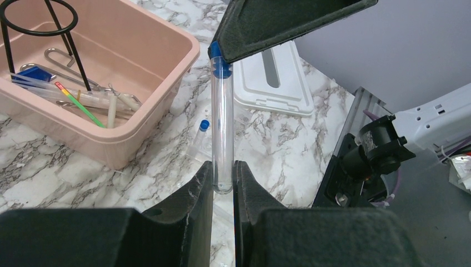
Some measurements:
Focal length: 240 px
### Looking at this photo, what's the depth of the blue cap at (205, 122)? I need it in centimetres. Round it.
36cm

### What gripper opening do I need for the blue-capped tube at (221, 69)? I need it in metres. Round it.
0.01m

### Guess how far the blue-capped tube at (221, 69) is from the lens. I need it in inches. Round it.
5in

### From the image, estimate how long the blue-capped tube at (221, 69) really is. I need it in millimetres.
74mm

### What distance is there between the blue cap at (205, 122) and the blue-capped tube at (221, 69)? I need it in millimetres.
236mm

